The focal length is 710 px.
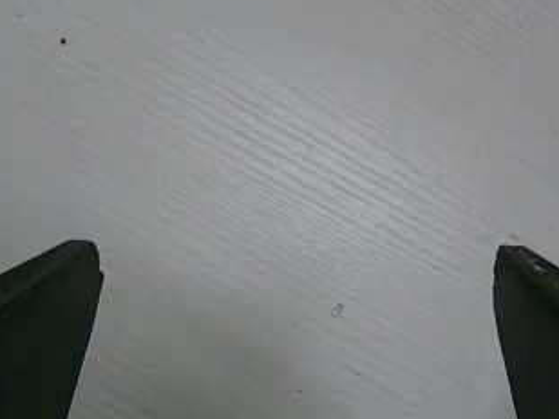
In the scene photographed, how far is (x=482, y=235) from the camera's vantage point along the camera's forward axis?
266 mm

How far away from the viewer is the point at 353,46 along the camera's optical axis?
268 millimetres

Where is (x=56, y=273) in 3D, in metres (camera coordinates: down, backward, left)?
(0.011, -0.131, 0.040)

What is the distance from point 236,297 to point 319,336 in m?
0.032

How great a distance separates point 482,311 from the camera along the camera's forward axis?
10.29 inches

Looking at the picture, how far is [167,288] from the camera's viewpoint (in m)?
0.243

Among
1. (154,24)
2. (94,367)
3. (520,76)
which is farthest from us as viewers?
(520,76)

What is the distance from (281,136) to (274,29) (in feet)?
0.135

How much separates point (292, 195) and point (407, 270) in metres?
0.050

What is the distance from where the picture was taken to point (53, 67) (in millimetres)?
247

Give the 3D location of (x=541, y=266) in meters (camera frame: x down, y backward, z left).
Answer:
(0.010, -0.125, -0.047)

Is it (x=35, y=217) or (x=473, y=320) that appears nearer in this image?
(x=35, y=217)

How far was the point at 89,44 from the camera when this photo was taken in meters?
0.251

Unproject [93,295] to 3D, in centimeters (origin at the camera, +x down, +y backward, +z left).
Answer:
(1.8, -15.3, 3.9)

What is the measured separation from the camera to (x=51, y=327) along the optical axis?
5.10 inches

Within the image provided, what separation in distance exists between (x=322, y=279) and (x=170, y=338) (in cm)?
5.6

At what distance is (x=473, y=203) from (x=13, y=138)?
0.166 meters

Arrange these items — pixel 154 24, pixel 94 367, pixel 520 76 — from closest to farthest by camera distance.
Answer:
pixel 94 367, pixel 154 24, pixel 520 76

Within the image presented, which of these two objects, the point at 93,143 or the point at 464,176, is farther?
the point at 464,176

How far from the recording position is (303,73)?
26.3cm

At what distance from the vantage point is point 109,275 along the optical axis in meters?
0.240

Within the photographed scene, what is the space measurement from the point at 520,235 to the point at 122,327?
150 mm
